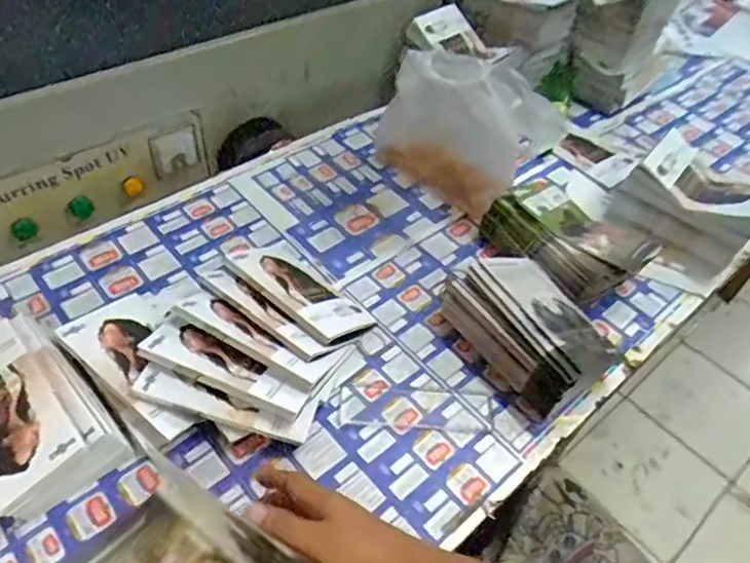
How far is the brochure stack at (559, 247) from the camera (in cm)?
78.1
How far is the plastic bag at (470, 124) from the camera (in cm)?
80.2
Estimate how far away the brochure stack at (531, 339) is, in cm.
68.8
